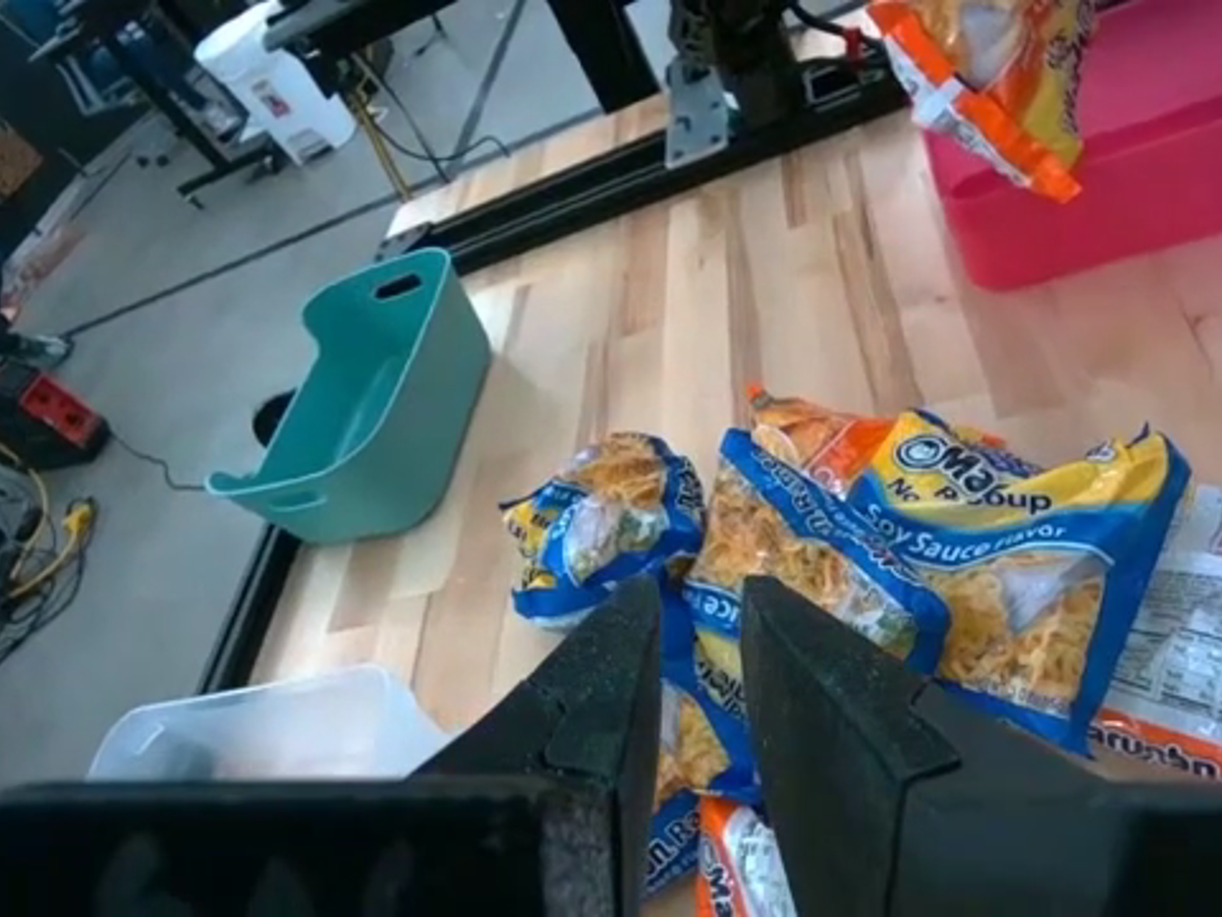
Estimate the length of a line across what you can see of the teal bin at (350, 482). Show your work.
True size ≈ 20.0 cm
Opposite edges: (298, 535), (451, 264)
Size in the image = √((451 - 298)² + (535 - 264)²) = 311 px
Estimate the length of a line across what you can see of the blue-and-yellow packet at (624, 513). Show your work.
True size ≈ 9.3 cm
Opposite edges: (522, 565), (695, 478)
Size in the image = √((695 - 522)² + (565 - 478)²) = 194 px
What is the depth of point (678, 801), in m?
0.291
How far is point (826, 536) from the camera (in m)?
0.297
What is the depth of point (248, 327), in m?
3.106
